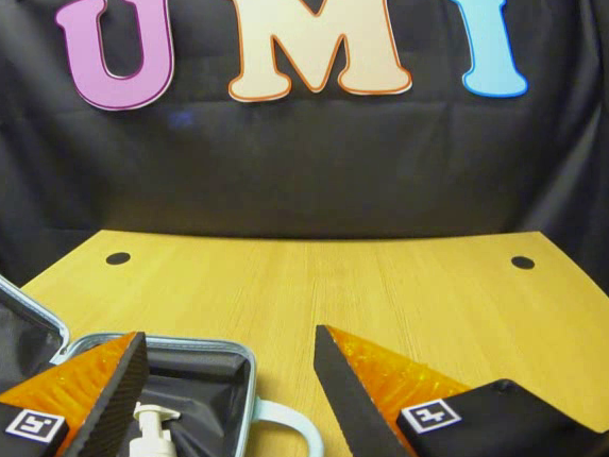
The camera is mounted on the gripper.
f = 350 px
Ranking the spot at pixel (386, 252) and the spot at pixel (475, 348) by depth, the farther comes out as the spot at pixel (386, 252).
Taking depth into account, the table at (375, 290) and the spot at pixel (386, 252) are 15.1 centimetres apart.
The photo places the spot at pixel (451, 147) at a depth of 67.9 centimetres.
Measured from the camera, the spot at pixel (193, 440) is 27.6 centimetres away.
The distance between the camera and the table at (375, 290) comes out to 59.4 centimetres.
The range from the camera to the suitcase at (184, 342) is 37.4 centimetres.
